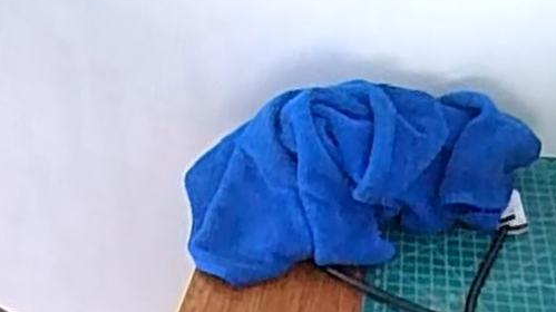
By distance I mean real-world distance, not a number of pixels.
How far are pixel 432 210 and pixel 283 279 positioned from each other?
0.110 metres

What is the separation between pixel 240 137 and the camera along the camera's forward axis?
59.8cm

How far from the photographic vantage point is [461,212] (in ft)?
1.912

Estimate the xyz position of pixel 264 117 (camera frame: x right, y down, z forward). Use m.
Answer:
(-0.009, -0.026, 0.587)

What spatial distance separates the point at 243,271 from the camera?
568 millimetres

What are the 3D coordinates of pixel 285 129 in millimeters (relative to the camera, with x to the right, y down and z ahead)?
(5, -17, 568)

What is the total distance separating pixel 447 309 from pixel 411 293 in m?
0.026

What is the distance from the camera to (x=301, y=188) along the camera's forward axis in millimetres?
565

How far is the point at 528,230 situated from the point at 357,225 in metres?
0.131

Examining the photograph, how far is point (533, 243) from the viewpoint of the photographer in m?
0.586

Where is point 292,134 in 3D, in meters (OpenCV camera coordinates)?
(0.010, -0.014, 0.564)

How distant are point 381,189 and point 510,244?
0.103m

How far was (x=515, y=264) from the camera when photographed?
56.9 cm

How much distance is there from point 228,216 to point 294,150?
66mm

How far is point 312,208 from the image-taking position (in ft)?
1.843

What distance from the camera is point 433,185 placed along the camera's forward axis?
1.878 ft

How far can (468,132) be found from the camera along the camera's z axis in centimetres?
57.1

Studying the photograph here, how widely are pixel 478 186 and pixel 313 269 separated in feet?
0.418
